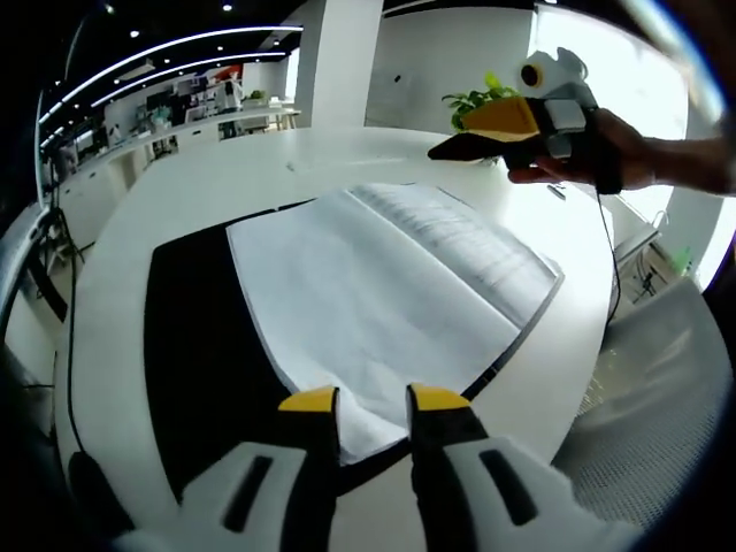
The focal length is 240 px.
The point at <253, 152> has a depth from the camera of 55.5 centimetres.
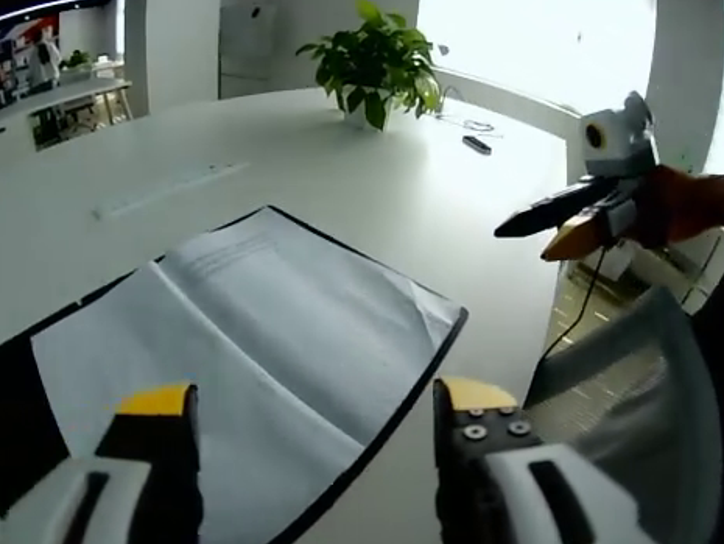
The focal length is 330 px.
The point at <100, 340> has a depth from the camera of 23.6 centimetres.
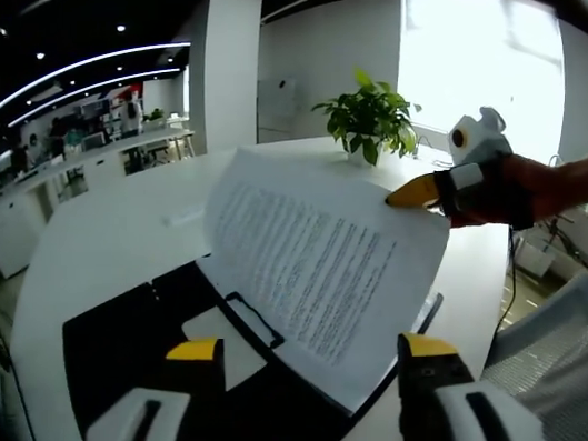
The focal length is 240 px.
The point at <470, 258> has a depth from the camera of 35.2 centimetres.
